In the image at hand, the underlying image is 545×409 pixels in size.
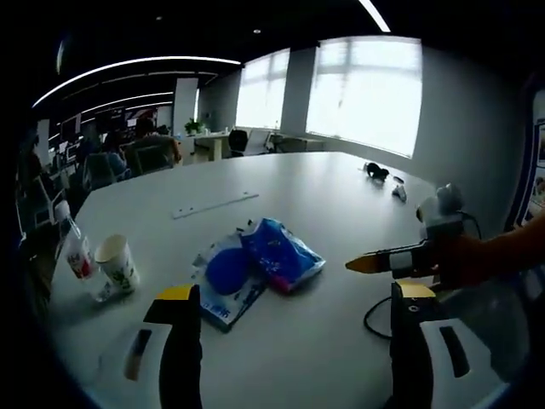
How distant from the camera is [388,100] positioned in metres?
1.792

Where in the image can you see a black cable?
(365, 320)

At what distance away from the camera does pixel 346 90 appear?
2156 mm

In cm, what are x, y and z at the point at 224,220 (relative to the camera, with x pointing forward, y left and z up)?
(44.2, 16.8, -2.6)

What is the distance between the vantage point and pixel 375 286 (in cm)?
28.5

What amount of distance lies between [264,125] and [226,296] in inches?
151.32

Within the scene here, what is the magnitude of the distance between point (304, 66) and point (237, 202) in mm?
3180

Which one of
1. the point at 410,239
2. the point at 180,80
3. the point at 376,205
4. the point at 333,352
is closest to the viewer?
the point at 333,352

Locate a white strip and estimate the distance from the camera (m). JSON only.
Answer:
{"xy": [212, 205], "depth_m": 0.504}

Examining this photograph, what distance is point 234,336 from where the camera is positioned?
0.186m

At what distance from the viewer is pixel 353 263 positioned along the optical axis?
228 mm

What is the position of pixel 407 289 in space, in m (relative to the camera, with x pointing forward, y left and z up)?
(0.081, -0.069, -0.046)

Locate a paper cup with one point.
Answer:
(115,260)

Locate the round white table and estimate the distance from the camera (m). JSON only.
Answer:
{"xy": [324, 196], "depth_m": 0.657}

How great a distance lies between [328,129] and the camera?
2593 mm

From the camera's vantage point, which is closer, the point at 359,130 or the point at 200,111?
the point at 359,130

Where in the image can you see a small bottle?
(75,250)

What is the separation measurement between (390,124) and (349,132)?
2.101ft

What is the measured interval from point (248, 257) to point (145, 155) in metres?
1.780

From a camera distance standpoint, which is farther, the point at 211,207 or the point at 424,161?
the point at 424,161

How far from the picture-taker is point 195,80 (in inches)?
149.93

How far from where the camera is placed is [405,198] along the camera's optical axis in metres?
0.717
